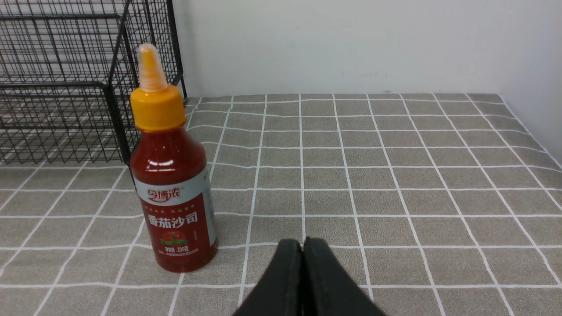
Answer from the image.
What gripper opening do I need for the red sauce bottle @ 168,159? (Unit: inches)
2.0 in

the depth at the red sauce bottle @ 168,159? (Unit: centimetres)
27.2 cm

